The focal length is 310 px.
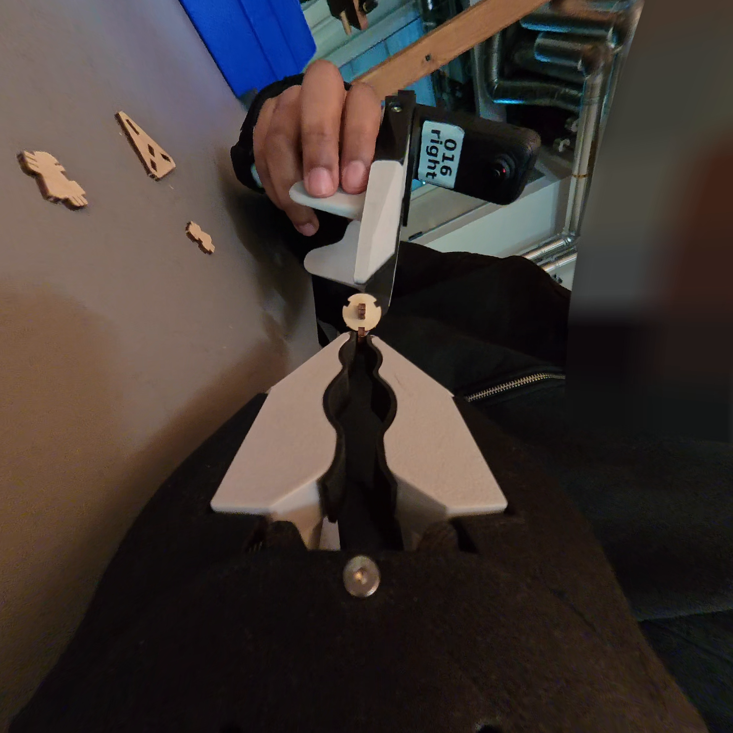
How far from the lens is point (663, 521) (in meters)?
0.20

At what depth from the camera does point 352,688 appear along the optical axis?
39 mm

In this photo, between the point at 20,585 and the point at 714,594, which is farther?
the point at 714,594

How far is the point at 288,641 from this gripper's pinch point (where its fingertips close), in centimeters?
12.2

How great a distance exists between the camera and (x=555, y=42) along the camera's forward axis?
224.1cm

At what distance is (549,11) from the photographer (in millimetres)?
2172

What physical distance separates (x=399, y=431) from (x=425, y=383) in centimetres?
2.4

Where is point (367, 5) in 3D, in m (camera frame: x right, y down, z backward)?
(0.002, -1.346, -1.146)

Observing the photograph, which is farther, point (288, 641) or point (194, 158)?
point (194, 158)

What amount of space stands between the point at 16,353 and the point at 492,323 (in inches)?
13.21

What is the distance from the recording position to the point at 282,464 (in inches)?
2.89

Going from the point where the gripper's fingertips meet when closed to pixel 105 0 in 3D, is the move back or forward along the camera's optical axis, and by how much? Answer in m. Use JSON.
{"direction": "forward", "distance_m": 0.019}

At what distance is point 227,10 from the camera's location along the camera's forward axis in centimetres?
29.8

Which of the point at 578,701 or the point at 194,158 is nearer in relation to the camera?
the point at 578,701

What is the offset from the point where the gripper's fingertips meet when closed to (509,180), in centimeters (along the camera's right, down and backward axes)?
(9.9, -11.5, -6.0)

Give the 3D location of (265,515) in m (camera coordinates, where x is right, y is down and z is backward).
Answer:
(-0.021, 0.031, -0.064)

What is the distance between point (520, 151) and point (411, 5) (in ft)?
22.24

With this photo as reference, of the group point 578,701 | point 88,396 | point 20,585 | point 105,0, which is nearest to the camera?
point 578,701

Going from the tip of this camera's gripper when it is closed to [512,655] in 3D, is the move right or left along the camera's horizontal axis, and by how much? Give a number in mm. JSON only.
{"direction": "right", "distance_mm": 20}

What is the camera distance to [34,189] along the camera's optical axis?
0.09 m

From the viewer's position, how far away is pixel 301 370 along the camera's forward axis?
0.348 ft

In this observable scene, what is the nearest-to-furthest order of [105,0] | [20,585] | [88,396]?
1. [20,585]
2. [88,396]
3. [105,0]

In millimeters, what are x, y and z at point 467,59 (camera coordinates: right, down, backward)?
(1313, -3973, -3983)

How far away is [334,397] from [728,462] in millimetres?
281

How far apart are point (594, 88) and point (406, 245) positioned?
2812 mm

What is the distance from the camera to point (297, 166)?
18.5 cm

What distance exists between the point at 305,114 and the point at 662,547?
0.33m
